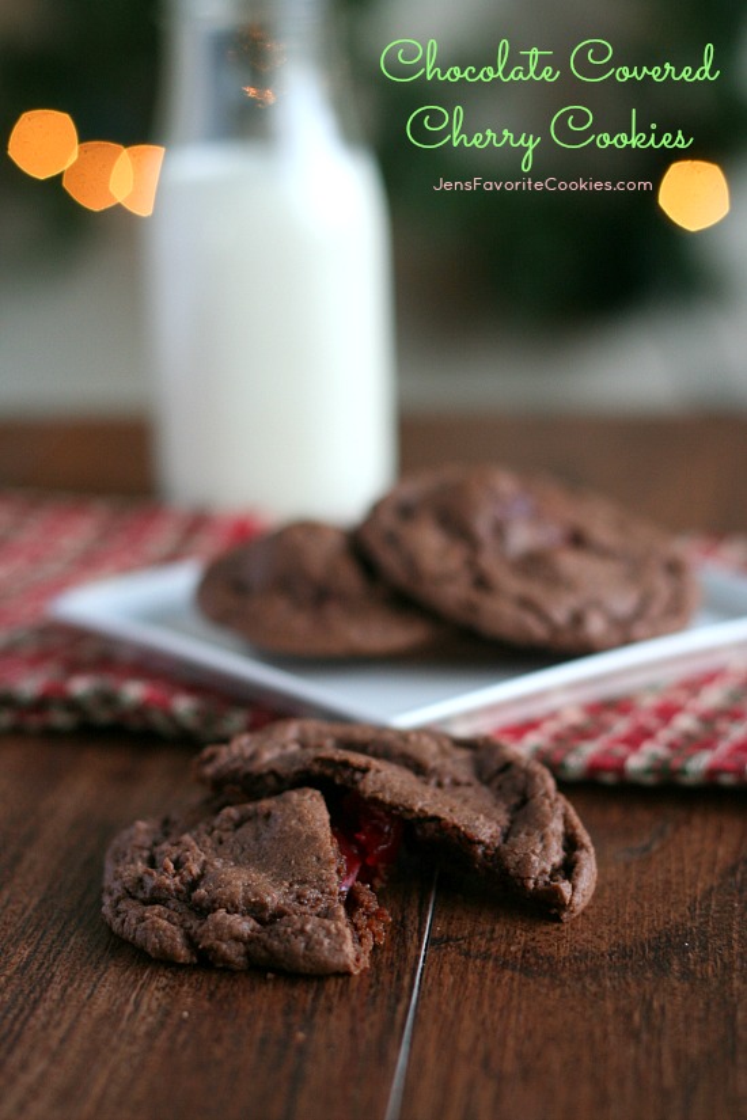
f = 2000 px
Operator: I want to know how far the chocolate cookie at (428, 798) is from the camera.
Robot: 36.3 centimeters
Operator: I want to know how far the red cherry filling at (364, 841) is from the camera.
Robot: 36.4 centimeters
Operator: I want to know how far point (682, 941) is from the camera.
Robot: 34.7 centimeters
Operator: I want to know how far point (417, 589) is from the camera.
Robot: 45.7 centimeters
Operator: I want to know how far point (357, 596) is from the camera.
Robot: 46.7 centimeters
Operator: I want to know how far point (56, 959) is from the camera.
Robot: 34.4 centimeters
